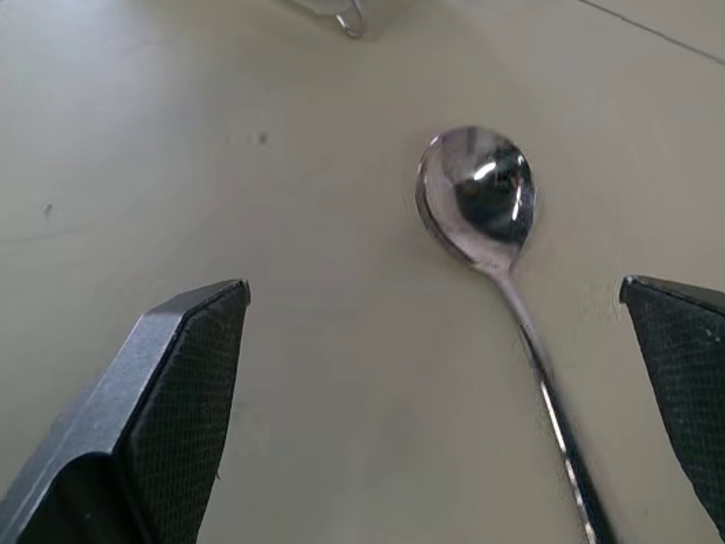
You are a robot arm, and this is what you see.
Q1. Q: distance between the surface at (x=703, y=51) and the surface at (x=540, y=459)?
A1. 9.6 in.

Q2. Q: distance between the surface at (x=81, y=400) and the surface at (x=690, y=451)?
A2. 3.4 in.

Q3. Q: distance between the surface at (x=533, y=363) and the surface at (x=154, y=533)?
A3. 5.1 in.

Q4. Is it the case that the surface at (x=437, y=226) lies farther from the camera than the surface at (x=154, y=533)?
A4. Yep.

